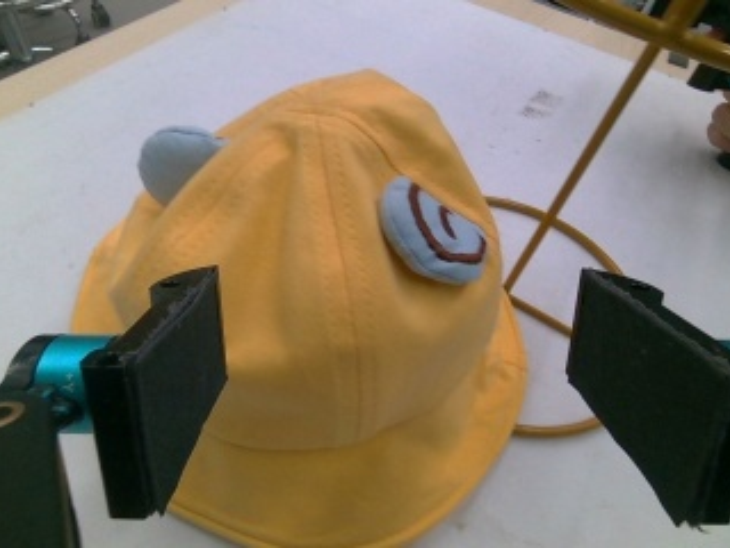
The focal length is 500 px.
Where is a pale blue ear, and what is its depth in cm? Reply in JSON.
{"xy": [439, 243], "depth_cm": 15.9}
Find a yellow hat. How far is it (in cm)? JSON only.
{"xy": [361, 425], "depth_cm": 16.7}
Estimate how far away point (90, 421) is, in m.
0.070
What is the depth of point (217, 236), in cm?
15.7
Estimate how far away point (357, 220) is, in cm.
15.5
